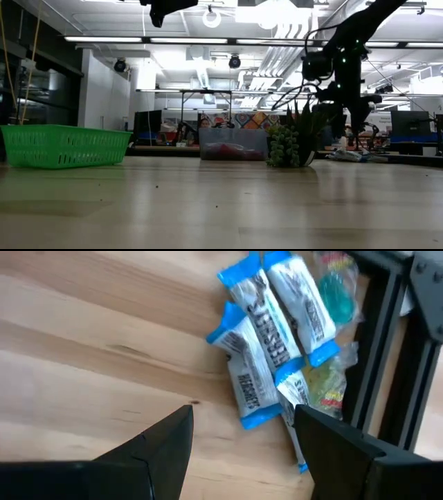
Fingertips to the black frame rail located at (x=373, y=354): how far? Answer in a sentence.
Measured from the fingertips, the black frame rail located at (x=373, y=354) is 13.5cm away.
